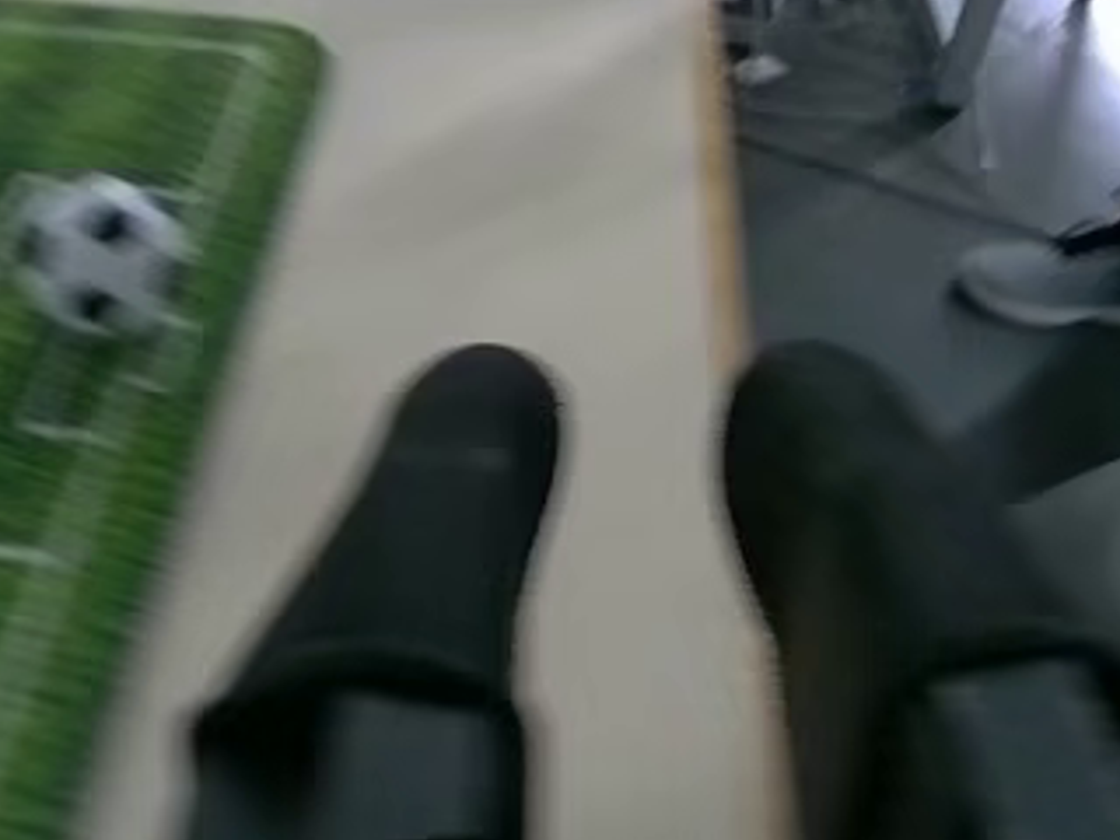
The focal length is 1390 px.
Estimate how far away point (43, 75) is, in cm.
26.1
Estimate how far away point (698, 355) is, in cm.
21.2
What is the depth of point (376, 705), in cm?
6.9
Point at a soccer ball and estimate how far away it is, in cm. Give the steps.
Position in the image: (99, 246)
Edges: (19, 255), (183, 255)
Apparent size = 183 − 19 = 164 px
Physical size ≈ 2.5 cm
Depth = focal length × physical size ÷ apparent size = 1390 × 2.5 ÷ 164 = 21.2 cm
